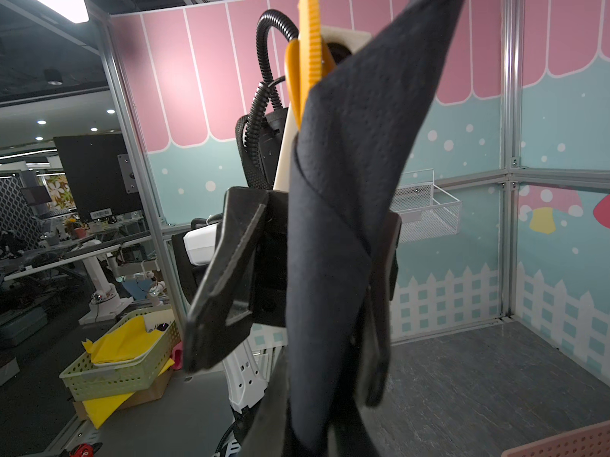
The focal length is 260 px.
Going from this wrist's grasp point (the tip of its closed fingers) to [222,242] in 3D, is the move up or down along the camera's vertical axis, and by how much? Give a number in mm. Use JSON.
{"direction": "up", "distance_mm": 42}

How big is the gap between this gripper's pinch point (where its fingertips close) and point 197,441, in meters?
0.685

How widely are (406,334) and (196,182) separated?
79.5 cm

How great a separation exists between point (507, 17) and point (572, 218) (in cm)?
50.6

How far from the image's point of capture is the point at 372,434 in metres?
0.547

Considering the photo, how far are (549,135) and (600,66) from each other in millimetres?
152

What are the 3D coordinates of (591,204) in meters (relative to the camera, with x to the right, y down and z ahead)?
(0.638, -0.050, 0.554)

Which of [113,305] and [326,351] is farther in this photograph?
[113,305]

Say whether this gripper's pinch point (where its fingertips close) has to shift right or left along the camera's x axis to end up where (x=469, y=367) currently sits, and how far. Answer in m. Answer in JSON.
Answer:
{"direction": "right", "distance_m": 0.414}

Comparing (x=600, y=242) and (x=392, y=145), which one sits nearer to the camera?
(x=392, y=145)

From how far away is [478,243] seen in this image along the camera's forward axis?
79.5 centimetres

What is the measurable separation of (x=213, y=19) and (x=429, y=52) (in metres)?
0.782

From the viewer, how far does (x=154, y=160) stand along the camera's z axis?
0.696 meters

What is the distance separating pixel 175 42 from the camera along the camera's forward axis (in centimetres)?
63.4

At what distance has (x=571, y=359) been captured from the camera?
0.621 metres

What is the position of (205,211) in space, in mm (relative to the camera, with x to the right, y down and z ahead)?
(-283, -47, 734)

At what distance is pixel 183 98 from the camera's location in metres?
0.664

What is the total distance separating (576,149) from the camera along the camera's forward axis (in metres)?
0.564

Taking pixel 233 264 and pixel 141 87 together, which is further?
pixel 141 87

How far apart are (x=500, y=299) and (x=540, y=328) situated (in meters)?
0.116

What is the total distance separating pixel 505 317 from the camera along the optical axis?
81.8 centimetres

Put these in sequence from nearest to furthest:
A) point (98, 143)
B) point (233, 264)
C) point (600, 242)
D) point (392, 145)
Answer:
point (392, 145) < point (233, 264) < point (600, 242) < point (98, 143)

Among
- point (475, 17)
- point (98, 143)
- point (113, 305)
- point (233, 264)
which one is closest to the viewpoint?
point (233, 264)

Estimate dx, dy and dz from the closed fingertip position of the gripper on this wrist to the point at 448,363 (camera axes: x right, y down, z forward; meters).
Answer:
(0.373, 0.282, 0.575)

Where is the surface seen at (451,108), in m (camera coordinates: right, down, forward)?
(0.412, -0.316, 0.699)

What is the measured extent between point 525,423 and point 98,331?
4.727 feet

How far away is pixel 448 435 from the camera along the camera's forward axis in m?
0.518
